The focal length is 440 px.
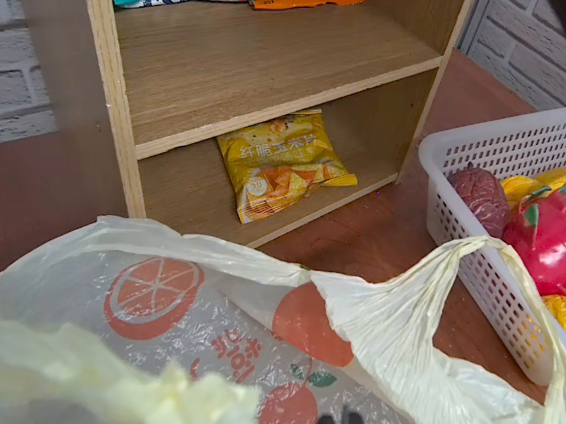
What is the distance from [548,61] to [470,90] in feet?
0.50

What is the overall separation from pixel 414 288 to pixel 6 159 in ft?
1.54

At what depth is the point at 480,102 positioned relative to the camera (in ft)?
2.27

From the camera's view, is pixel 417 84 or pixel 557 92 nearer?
pixel 417 84

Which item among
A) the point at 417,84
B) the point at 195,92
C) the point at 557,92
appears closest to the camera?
the point at 195,92

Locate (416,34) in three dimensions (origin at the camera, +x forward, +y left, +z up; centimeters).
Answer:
(43.3, -14.0, 17.3)

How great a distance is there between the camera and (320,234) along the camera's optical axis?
0.48 m

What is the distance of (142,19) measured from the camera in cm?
38.4

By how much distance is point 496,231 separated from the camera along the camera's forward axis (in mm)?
409

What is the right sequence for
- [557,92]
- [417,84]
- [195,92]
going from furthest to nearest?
[557,92] > [417,84] > [195,92]

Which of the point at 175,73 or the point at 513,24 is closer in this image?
the point at 175,73

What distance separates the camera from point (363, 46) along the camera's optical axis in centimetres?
40.6

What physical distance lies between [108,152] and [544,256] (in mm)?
381

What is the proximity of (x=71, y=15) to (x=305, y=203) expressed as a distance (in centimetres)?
27.7

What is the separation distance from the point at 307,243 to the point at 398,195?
13.9cm

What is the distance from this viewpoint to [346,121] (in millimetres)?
576

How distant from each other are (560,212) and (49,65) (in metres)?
0.50

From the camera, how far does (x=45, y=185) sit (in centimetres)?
49.0

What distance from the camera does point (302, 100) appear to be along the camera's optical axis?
13.58 inches

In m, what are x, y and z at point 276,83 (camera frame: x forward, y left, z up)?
(0.351, 0.003, 0.097)

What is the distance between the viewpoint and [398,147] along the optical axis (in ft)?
1.69

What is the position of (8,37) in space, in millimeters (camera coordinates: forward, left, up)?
(476, 272, 167)
